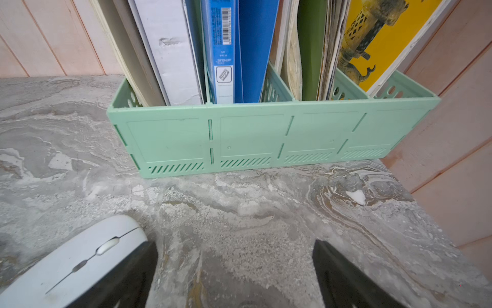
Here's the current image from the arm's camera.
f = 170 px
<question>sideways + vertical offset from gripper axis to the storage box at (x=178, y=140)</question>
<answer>left: 5.8 centimeters and up: 2.2 centimeters</answer>
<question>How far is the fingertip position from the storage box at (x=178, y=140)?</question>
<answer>about 11.2 centimeters</answer>
